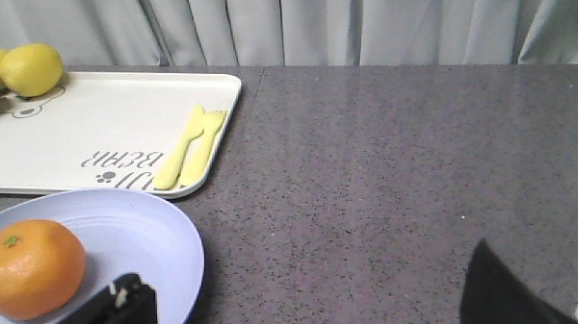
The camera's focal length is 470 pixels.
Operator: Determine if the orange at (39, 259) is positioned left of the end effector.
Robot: Yes
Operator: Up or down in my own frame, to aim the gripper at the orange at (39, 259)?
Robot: Down
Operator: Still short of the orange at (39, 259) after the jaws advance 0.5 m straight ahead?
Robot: No
